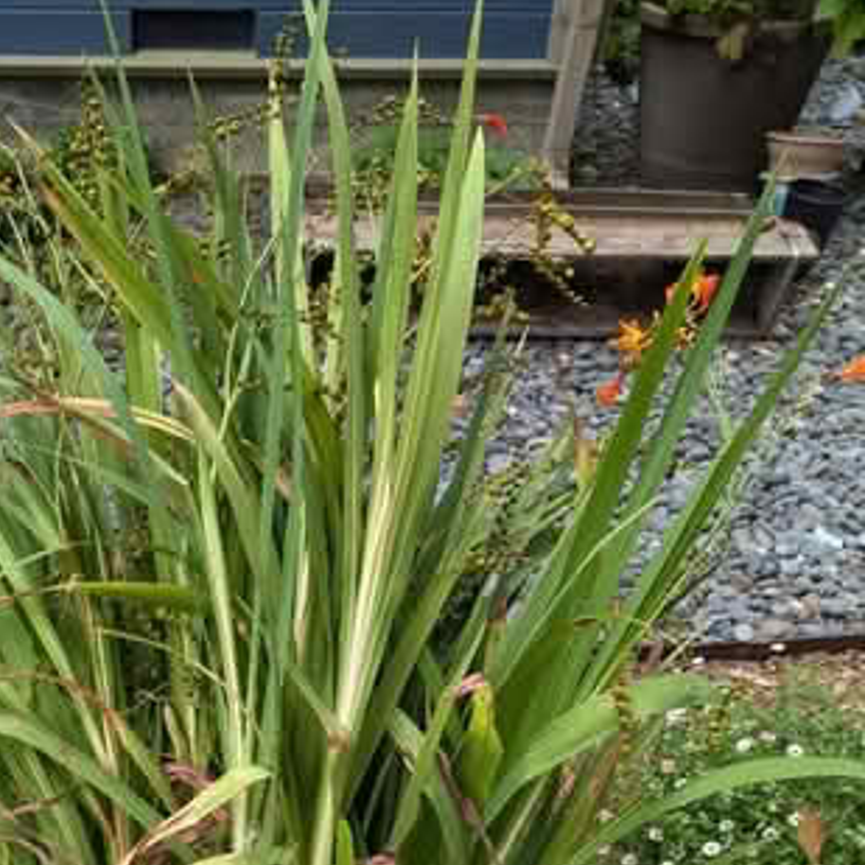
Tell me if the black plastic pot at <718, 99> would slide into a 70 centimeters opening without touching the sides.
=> yes
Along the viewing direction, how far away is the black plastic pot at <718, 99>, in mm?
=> approximately 3641 millimeters
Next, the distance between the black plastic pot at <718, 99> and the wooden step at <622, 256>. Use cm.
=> approximately 48.0 centimeters
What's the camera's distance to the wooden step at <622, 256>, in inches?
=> approximately 132.6 inches
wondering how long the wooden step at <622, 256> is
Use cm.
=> approximately 81.8 centimeters
